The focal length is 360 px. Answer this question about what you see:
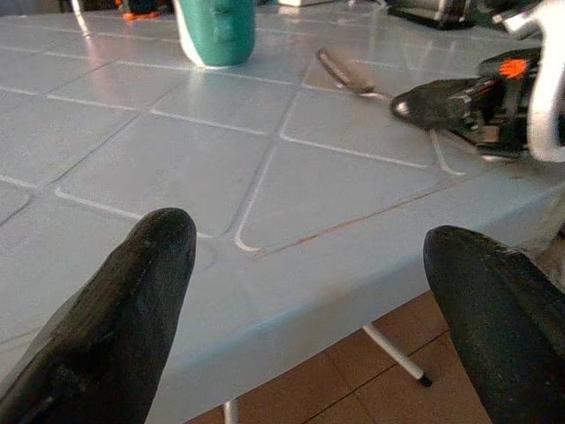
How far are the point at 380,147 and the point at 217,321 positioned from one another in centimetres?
16.0

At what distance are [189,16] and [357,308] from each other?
12.09 inches

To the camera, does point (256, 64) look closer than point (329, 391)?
Yes

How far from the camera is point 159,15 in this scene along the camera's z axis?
2.021ft

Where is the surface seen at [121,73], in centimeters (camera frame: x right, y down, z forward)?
(-16.1, -13.7, 35.1)

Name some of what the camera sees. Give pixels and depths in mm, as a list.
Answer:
- cup [217, 30]: 334 mm
- spoon [343, 75]: 326 mm

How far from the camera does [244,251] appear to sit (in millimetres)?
157

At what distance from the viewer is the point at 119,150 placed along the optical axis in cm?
22.6

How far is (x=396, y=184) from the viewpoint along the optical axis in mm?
202

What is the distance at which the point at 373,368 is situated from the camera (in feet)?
2.928

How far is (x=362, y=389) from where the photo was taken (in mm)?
860

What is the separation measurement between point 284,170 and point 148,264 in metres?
0.147

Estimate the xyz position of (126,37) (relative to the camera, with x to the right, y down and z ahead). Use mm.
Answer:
(-213, -236, 480)

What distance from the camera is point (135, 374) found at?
6.6 centimetres

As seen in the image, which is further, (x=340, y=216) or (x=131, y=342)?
(x=340, y=216)

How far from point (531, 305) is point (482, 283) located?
13mm

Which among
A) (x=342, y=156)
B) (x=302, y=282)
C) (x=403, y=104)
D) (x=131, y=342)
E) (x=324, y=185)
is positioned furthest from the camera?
(x=403, y=104)

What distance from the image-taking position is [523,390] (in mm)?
63
